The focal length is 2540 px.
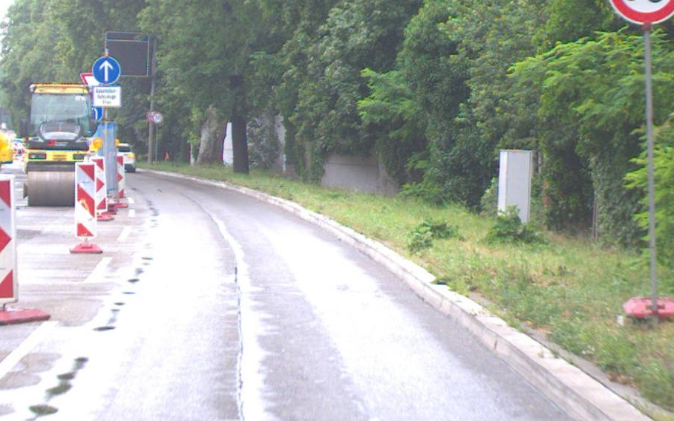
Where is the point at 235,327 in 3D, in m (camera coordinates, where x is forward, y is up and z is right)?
(20.71, -0.95, -0.82)

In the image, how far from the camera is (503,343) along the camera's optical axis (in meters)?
19.6

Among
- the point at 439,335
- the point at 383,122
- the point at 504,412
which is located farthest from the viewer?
the point at 383,122

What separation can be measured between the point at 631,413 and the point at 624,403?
1.35ft

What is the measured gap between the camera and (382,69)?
6470 centimetres

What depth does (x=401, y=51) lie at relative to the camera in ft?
213

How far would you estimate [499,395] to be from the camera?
1572 cm

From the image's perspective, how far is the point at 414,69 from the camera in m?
62.3

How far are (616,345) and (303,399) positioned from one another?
2.76 metres

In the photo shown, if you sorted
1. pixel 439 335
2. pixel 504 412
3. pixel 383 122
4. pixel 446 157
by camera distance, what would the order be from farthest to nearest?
pixel 383 122
pixel 446 157
pixel 439 335
pixel 504 412

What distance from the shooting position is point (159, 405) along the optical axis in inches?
586

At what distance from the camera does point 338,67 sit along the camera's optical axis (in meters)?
71.3

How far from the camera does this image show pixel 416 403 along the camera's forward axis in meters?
15.1

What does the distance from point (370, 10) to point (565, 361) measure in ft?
162

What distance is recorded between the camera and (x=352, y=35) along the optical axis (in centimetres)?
6590

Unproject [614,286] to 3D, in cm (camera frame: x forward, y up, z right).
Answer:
(2307, -69, 251)

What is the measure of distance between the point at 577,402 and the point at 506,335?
15.2ft

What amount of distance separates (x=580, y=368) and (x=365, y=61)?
48458 mm

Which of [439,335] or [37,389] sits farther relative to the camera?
[439,335]

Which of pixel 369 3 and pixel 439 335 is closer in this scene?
pixel 439 335

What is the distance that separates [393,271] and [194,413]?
626 inches

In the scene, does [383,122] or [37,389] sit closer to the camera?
[37,389]

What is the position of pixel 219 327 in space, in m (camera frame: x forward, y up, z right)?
(20.71, -0.95, -0.96)
